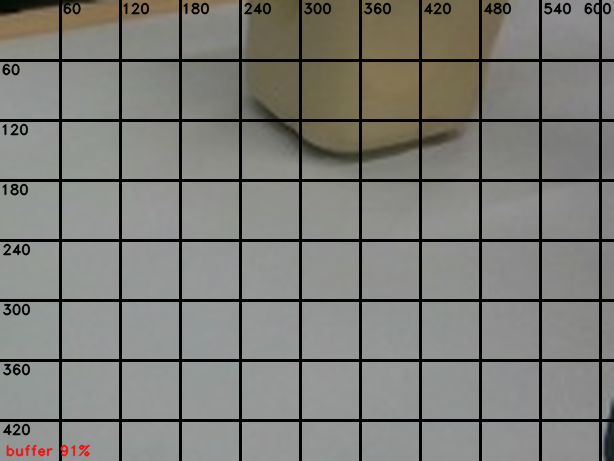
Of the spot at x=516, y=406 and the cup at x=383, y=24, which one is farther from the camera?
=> The more distant is the cup at x=383, y=24.
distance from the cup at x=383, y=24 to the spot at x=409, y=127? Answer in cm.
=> Straight line: 4.9 centimeters.
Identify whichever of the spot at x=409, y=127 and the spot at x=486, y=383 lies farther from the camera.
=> My answer is the spot at x=409, y=127.
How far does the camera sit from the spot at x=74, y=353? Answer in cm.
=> I'd say 19.8 centimeters.
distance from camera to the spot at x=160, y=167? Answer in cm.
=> The depth is 28.6 centimeters.
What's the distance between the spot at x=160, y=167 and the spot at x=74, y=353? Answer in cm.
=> 10.7 centimeters or so.
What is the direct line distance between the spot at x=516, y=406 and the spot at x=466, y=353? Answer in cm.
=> Approximately 2.2 centimeters.
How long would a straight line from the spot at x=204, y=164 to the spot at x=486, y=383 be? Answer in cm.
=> Approximately 14.2 centimeters.
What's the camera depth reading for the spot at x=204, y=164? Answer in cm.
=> Approximately 29.2 centimeters.
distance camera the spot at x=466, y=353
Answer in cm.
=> It's about 21.7 centimeters away.
